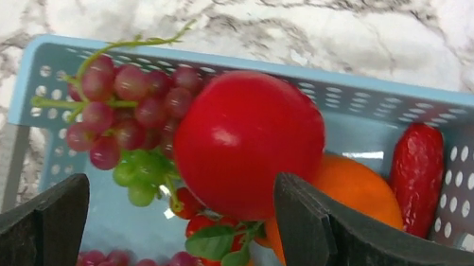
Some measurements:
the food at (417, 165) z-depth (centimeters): 22.4
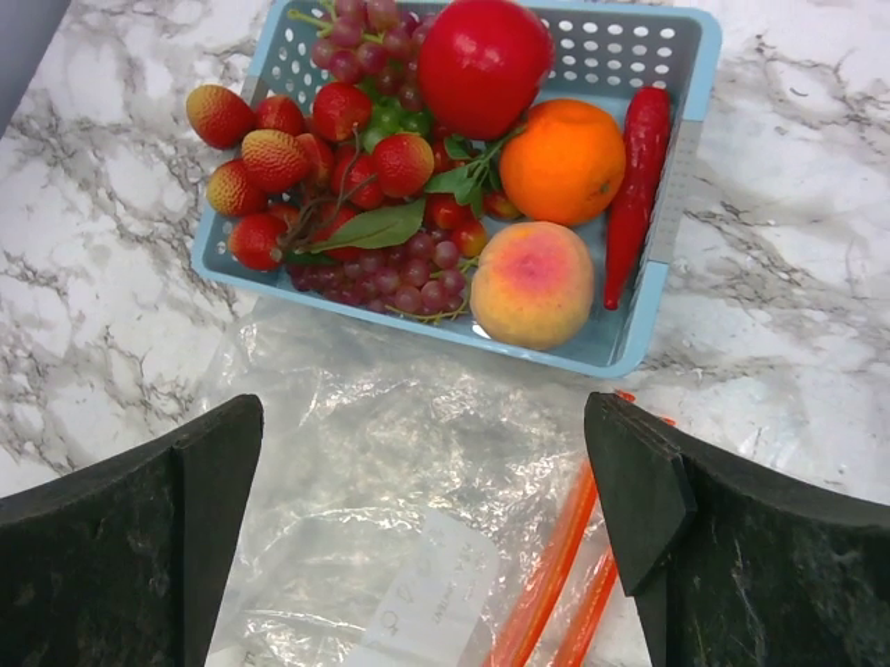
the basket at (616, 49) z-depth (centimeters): 33.5
